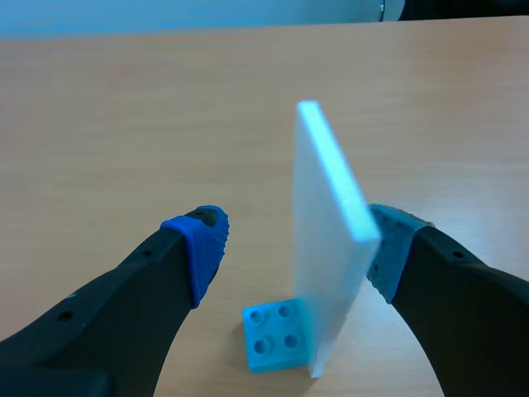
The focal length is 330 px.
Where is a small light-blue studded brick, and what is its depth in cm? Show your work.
Location: (273, 335)
Edge pixels: (272, 302), (282, 369)
Size in the image = √((282 − 272)² + (369 − 302)²) = 68 px
Real size ≈ 3.4 cm
Depth = focal length × real size / size in the image = 330 × 3.4 / 68 = 16.5 cm
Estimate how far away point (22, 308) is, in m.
0.21
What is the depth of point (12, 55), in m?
0.41
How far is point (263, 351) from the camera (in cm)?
16.6
